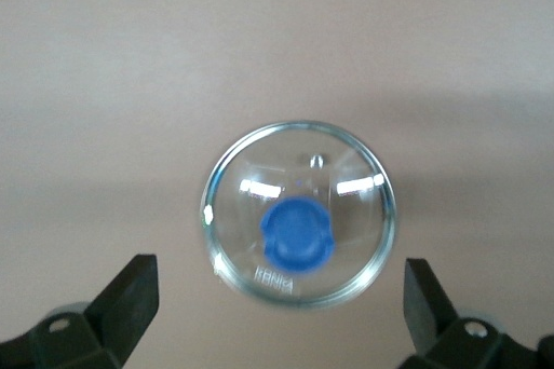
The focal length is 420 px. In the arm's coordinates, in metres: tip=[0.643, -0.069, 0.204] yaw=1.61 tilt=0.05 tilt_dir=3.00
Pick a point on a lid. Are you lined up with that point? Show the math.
Lid: at (298, 205)
Spot straight below the gripper: (294, 182)
Gap right in the image ≈ 0.004 m
Gap up in the image ≈ -0.008 m
Image right, in the arm's axes = (cos(yaw), sin(yaw)) = (cos(1.61), sin(1.61)) = (-0.039, 0.999)
Image up, in the arm's axes = (-sin(yaw), cos(yaw)) = (-0.999, -0.039)
Move = gap right * image right + gap up * image up = 0.004 * (-0.039, 0.999) + (-0.008) * (-0.999, -0.039) = (0.008, 0.004) m
Goal = tip + move = (0.643, -0.069) + (0.008, 0.004) = (0.651, -0.065) m
Distance to move = sqrt(0.008^2 + 0.004^2) = 0.009 m
Lined up (within 0.02 m)? 0.009 < 0.02, so yes
